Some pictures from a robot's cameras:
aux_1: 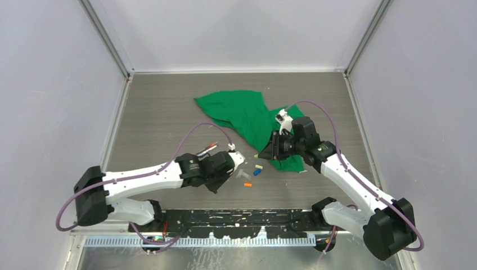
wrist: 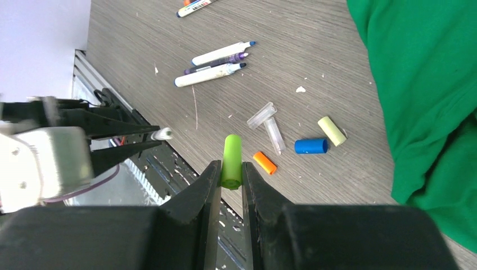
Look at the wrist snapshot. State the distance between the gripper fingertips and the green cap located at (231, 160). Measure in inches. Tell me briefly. The gap from the gripper tips to the green cap located at (231, 160) is around 0.3in.
